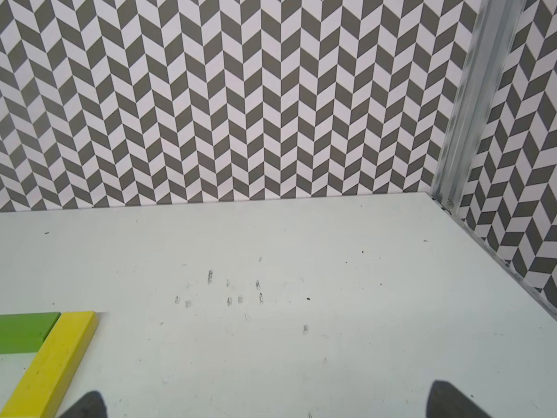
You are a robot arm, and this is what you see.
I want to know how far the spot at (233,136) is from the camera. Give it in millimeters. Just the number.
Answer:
449
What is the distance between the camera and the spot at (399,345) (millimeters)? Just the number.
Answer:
267
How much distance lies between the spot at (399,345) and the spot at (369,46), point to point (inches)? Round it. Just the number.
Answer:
13
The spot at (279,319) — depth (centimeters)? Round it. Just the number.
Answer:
28
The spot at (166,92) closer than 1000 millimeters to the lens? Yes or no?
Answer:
yes
